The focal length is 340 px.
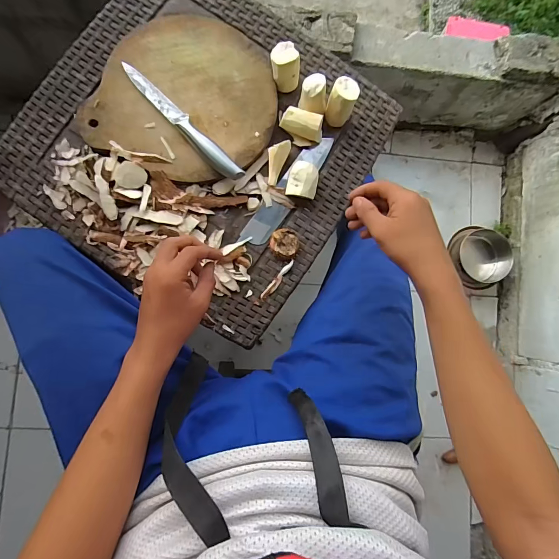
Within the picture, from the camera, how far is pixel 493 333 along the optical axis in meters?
0.986

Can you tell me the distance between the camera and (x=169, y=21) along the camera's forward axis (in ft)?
1.546

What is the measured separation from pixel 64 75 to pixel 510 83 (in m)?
0.908

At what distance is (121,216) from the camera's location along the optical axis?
1.496 ft

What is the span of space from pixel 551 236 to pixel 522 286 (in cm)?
14.7

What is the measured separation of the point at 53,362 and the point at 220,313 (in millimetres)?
197

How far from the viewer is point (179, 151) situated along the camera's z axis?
46.3cm

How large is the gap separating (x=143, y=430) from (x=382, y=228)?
1.020 feet

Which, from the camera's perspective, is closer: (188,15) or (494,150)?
(188,15)

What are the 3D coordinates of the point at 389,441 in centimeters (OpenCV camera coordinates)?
(12.0, 17.6, 36.9)

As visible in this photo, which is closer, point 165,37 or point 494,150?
point 165,37

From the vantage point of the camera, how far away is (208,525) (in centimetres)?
26.7

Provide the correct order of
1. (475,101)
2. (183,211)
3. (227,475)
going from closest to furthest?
1. (227,475)
2. (183,211)
3. (475,101)

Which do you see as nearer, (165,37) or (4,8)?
(165,37)

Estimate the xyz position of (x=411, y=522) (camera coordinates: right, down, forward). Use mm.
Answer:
(124, 228, 318)

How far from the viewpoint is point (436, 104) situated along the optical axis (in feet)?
2.865

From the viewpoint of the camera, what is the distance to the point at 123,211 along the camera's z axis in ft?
1.495

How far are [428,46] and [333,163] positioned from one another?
0.500 m

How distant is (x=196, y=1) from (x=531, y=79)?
29.56 inches

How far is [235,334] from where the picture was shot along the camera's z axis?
468 millimetres

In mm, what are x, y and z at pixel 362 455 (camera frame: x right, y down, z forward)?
(84, 177, 341)

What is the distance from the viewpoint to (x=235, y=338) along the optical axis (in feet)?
1.537

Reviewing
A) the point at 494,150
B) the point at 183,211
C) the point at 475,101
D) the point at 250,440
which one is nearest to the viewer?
the point at 250,440
